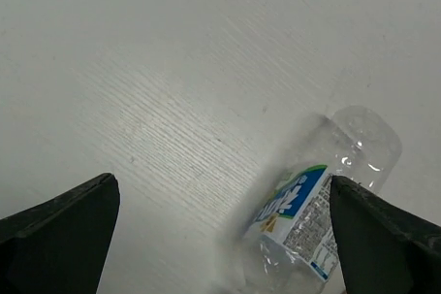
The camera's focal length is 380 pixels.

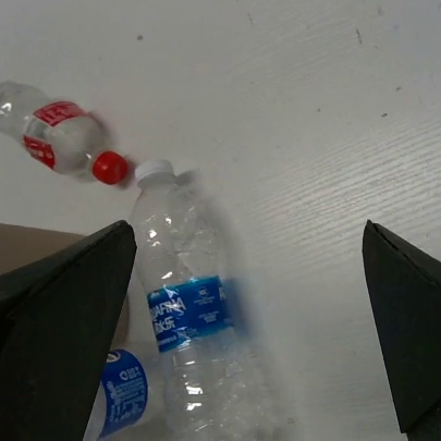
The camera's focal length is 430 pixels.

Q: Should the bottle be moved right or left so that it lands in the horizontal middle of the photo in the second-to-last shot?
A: Left
